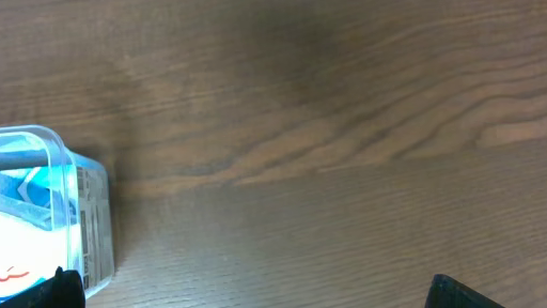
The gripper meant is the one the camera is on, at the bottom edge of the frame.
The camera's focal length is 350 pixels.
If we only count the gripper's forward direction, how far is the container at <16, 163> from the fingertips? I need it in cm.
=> 17.9
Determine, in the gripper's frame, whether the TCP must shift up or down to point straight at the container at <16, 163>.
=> down
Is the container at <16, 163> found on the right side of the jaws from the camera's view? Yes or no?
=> no
